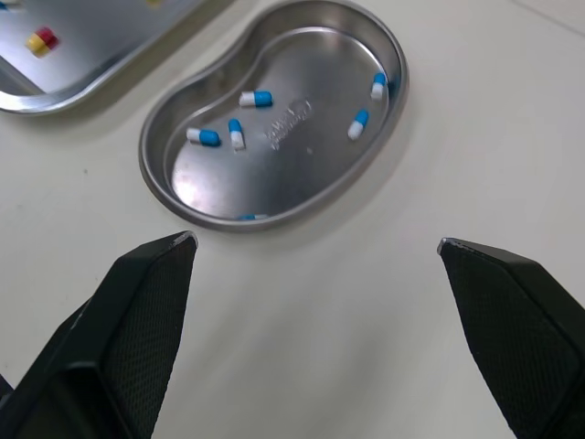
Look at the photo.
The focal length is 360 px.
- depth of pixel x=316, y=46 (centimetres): 24.4
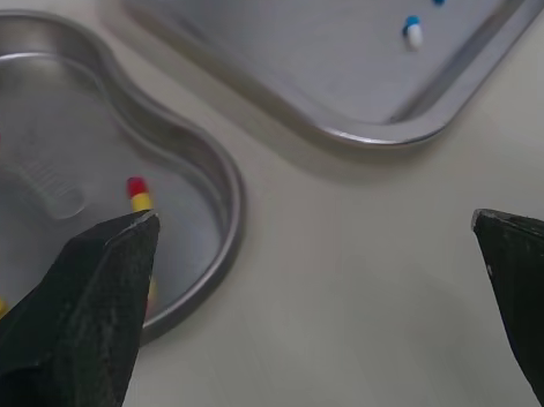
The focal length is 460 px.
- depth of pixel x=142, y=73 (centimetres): 22.7
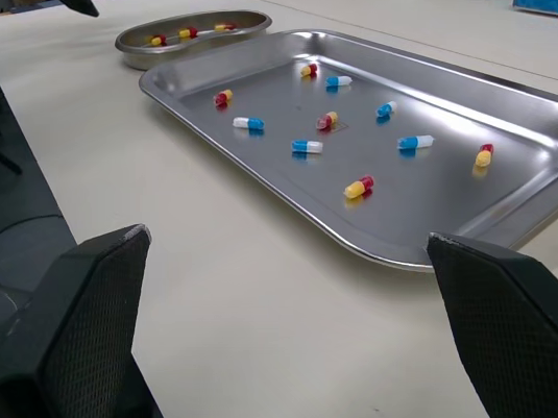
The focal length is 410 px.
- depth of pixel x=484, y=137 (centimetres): 29.4
